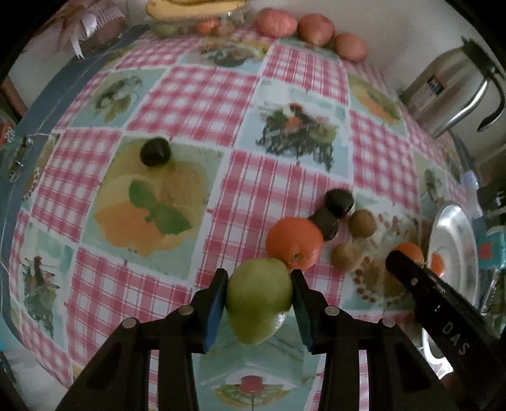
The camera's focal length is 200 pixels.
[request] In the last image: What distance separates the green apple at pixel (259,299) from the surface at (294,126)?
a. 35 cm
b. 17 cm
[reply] b. 17 cm
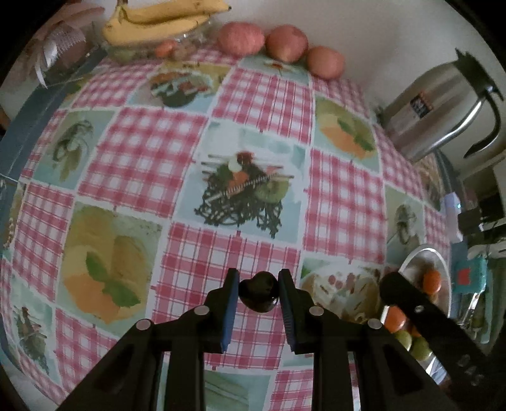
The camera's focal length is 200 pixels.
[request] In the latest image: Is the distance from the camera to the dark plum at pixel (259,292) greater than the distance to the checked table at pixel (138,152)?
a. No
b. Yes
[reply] a. No
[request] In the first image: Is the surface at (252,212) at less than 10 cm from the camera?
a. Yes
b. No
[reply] b. No
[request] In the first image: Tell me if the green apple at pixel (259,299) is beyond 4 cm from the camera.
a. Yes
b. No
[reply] a. Yes
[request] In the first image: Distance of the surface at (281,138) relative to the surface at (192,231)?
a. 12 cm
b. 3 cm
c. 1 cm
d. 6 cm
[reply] a. 12 cm
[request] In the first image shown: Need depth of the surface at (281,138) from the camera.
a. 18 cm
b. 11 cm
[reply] a. 18 cm
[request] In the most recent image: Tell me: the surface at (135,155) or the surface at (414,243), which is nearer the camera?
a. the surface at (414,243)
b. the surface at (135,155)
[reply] b. the surface at (135,155)
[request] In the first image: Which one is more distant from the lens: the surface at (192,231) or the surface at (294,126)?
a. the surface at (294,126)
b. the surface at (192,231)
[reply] a. the surface at (294,126)
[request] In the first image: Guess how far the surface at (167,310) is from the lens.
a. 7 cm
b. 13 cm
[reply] b. 13 cm
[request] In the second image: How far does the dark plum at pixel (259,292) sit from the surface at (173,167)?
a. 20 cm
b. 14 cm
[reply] b. 14 cm
